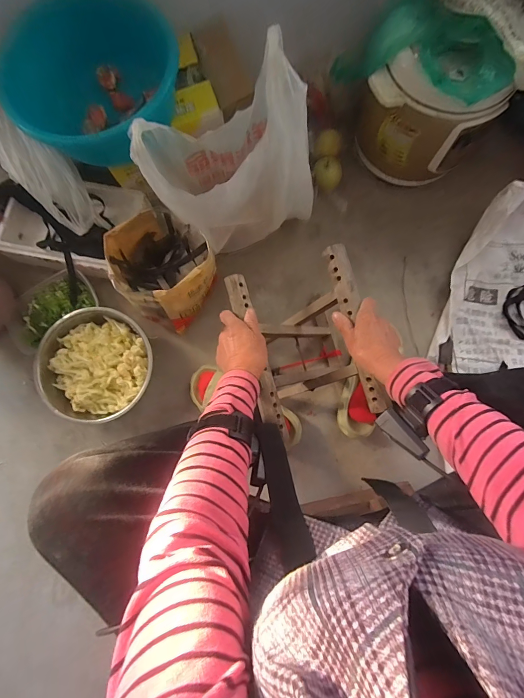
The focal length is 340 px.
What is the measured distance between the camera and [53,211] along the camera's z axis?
26.93 inches

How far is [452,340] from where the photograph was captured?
782 millimetres

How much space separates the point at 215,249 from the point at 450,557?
69.0 cm

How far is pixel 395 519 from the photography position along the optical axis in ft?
1.150

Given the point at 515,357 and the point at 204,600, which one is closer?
the point at 204,600

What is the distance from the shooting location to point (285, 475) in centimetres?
39.3

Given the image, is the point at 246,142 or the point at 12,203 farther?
the point at 12,203

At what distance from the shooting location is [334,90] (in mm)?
800

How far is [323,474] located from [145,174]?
68.1 cm

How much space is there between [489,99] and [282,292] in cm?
52.8

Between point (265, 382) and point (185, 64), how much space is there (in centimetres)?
68.5

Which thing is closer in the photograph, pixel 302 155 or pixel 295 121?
pixel 295 121

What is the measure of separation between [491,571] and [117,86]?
947 millimetres

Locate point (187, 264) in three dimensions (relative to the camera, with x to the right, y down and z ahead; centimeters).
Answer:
(-14.6, -16.6, 65.8)

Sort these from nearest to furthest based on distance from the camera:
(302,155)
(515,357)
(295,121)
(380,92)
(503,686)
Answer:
1. (503,686)
2. (295,121)
3. (302,155)
4. (380,92)
5. (515,357)

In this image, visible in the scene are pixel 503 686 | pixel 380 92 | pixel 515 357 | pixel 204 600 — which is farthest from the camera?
pixel 515 357

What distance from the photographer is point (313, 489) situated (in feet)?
2.514

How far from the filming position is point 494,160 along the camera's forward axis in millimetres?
824

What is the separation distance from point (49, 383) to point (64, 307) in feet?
0.589

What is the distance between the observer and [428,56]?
1.883 feet

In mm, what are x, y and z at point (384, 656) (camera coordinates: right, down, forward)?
(53, 133, 145)

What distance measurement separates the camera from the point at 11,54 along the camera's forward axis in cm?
56.8

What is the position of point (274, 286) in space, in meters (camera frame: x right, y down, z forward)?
(0.031, -0.158, 0.848)
